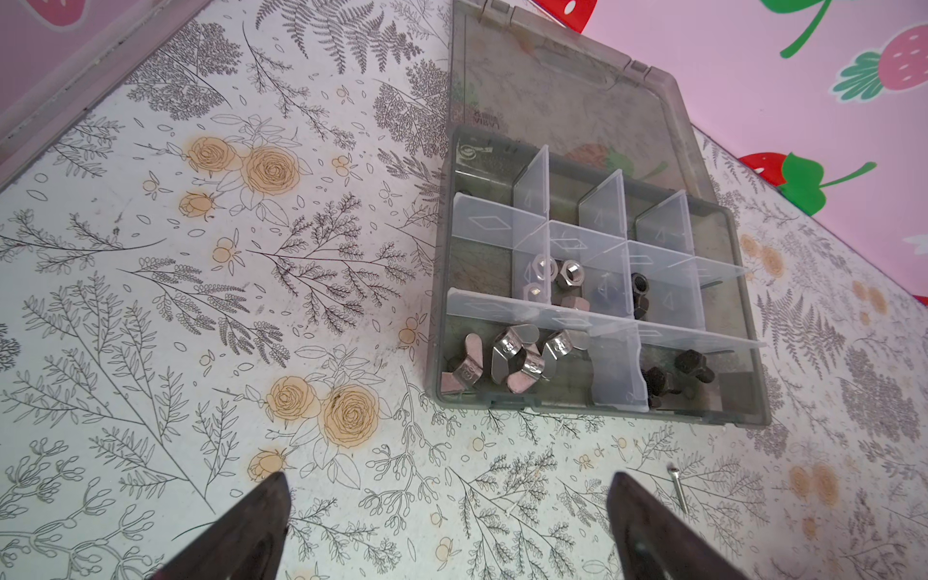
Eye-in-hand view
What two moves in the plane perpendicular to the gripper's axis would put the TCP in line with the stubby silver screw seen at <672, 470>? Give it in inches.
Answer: 8 inches to the right, then 7 inches down
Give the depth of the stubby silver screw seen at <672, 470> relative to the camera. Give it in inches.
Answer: 11 inches
